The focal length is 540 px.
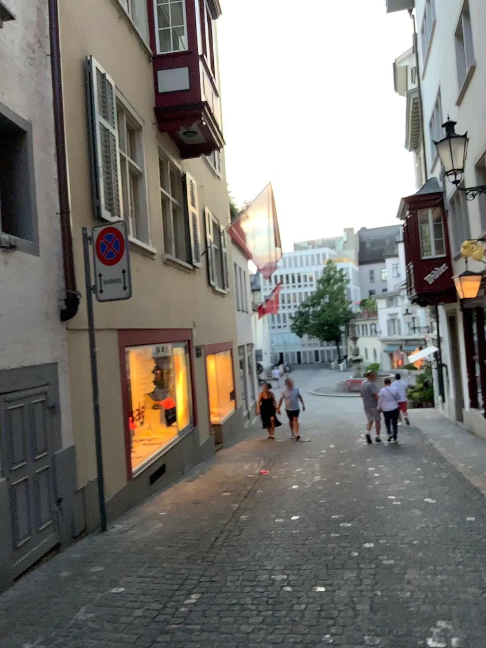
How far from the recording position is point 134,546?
16.1 feet

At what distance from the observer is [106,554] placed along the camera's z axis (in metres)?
4.73

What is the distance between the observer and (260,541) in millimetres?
4812

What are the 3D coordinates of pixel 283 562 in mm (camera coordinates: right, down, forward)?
(326, 1922, 4266)

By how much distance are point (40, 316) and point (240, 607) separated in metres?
2.80

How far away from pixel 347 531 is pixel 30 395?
9.93 ft

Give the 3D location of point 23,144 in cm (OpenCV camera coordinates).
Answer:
(-177, -140, 439)

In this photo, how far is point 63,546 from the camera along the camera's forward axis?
4984 millimetres

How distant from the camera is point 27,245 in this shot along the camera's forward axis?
14.6 ft

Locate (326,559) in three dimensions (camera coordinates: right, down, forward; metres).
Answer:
(0.66, 1.90, 4.25)

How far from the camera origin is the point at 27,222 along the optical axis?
175 inches

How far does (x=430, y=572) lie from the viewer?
12.8ft

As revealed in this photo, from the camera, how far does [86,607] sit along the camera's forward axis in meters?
3.60

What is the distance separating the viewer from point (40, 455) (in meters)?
4.68
